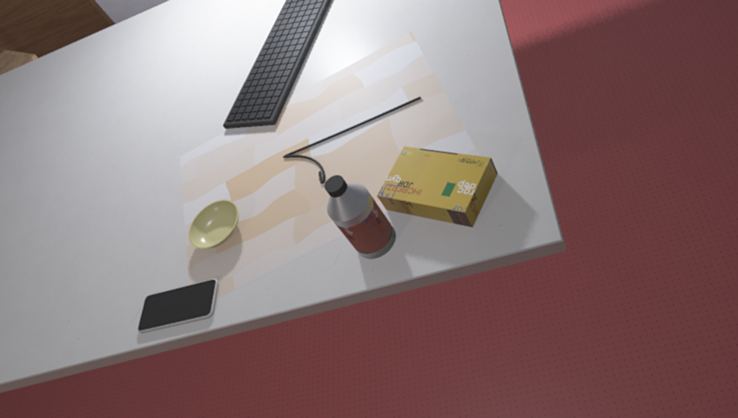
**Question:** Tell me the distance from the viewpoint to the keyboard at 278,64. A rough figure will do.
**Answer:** It's 1.4 m away.

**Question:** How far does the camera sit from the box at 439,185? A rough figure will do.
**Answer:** I'd say 1.0 m.

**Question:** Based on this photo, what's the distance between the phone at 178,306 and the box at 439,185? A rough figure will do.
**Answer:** Around 0.5 m, point to point.

